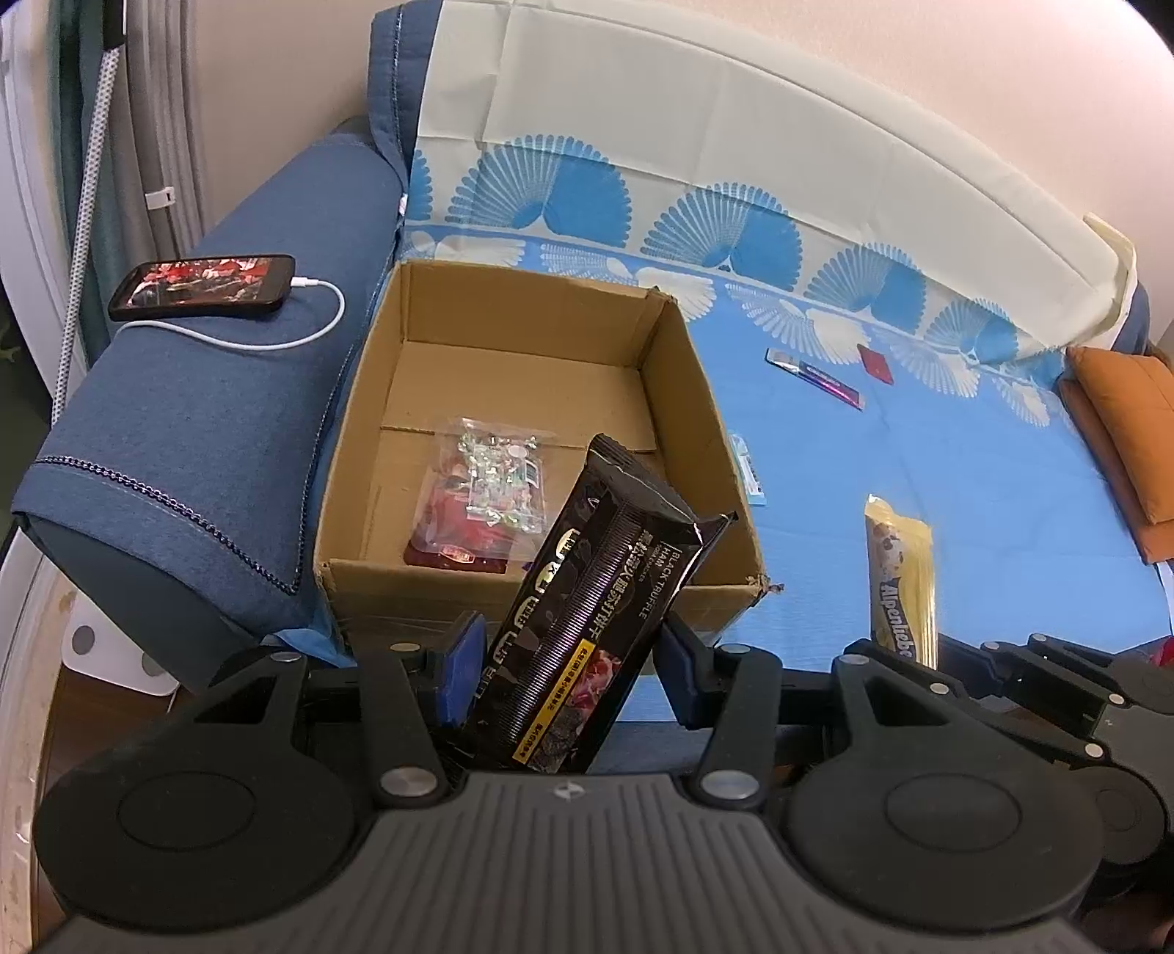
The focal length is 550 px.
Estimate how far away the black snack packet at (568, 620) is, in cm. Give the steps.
True size ≈ 3.9 cm
Opposite edges: (520, 592), (643, 664)
Apparent size = √((643 − 520)² + (664 − 592)²) = 143 px
Distance = focal length × true size / apparent size = 550 × 3.9 / 143 = 15.0 cm
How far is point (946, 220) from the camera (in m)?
0.72
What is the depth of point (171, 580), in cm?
24.6
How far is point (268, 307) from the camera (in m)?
0.35
